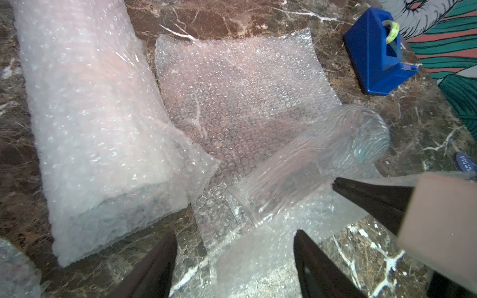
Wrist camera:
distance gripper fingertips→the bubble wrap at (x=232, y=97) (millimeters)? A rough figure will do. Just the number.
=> 201
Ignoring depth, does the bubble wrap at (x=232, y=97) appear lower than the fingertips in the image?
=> no
